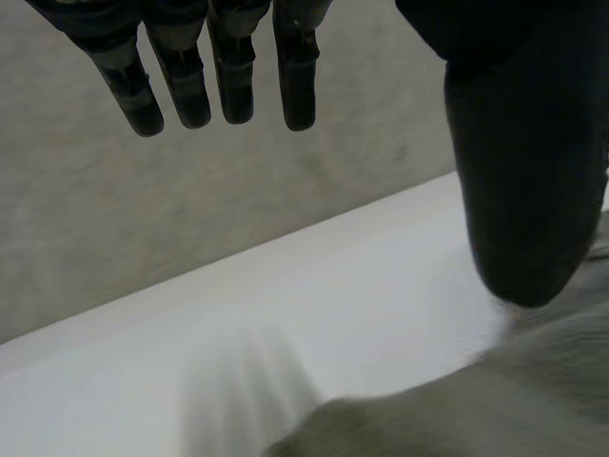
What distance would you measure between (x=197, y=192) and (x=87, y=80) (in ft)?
0.728

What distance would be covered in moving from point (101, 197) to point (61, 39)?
22.4 cm

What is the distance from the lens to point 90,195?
1.858 ft

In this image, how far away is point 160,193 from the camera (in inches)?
23.52

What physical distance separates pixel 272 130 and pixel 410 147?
0.905 feet

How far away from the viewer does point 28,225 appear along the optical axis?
54.8cm

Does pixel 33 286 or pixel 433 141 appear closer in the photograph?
pixel 33 286

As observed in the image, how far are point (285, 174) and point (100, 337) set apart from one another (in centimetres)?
37.6

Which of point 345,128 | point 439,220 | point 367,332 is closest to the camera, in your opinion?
point 367,332

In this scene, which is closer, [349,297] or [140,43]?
[349,297]

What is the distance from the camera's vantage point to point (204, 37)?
569 mm

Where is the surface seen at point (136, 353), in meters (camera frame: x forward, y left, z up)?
(0.413, 0.188, -0.136)

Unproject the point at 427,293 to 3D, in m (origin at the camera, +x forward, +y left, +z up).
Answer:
(0.362, -0.119, -0.060)

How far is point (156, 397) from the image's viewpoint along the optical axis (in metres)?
0.328

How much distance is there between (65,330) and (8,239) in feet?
0.522

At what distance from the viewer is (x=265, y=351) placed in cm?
34.9

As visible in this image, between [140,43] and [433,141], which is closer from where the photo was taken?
[140,43]

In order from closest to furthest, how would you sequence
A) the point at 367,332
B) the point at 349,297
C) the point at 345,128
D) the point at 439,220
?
the point at 367,332 → the point at 349,297 → the point at 439,220 → the point at 345,128

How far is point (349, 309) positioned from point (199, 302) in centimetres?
22.4

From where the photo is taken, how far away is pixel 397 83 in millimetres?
690

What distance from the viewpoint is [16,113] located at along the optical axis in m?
0.516

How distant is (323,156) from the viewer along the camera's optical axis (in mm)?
673

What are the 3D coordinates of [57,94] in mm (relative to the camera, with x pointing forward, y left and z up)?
(527, 353, 195)
